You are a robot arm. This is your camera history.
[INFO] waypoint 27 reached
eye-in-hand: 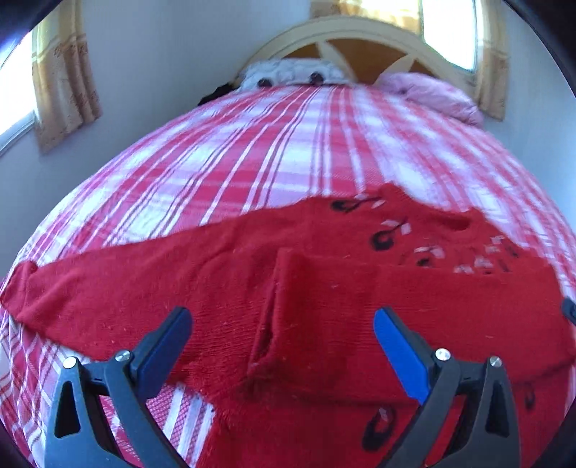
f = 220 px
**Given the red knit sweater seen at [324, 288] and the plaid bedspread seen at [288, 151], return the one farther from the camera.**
It's the plaid bedspread.

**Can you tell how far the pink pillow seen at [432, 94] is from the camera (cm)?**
69.3 centimeters from the camera.

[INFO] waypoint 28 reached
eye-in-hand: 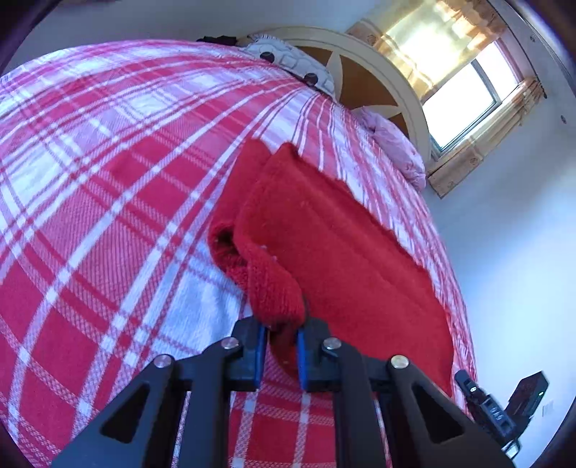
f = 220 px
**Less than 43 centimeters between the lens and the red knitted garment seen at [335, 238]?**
yes

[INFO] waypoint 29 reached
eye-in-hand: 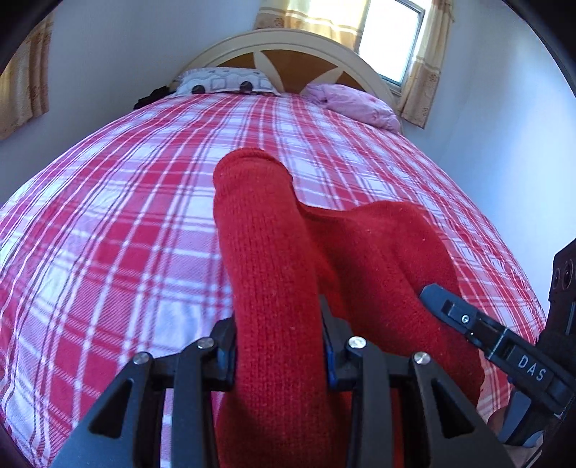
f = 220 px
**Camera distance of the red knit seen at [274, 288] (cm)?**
It's roughly 8.7 centimeters from the lens.

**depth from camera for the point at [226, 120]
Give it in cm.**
It's about 57.9 centimeters away.

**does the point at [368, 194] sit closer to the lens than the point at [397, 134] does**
yes

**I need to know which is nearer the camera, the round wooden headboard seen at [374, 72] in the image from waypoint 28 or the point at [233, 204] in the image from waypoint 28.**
The point at [233, 204] in the image from waypoint 28 is closest.

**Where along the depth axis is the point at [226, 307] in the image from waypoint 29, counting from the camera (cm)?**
Around 18.3 centimeters.

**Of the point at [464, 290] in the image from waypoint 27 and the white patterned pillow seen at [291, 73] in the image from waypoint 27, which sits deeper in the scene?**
That's the white patterned pillow seen at [291, 73] in the image from waypoint 27.

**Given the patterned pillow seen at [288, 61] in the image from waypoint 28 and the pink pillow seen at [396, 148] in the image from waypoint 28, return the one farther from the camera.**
The pink pillow, I'd say.

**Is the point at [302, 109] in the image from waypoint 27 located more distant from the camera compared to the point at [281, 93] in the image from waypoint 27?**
no

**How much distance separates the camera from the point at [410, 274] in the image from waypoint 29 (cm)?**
Estimated at 12.1 centimeters.

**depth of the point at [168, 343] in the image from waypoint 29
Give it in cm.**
I'd say 14.6 centimeters.

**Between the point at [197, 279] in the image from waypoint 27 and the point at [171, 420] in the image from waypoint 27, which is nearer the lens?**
The point at [171, 420] in the image from waypoint 27 is closer.

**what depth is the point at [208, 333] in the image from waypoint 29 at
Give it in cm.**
That's 16.2 centimeters.

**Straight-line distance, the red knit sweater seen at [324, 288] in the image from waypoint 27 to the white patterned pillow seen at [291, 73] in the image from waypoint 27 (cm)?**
roughly 113.3 centimeters

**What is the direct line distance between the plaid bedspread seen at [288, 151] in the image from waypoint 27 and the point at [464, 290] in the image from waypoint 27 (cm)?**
Just about 28.7 centimeters.

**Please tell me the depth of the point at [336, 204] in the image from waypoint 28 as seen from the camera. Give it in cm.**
About 25.2 centimeters.

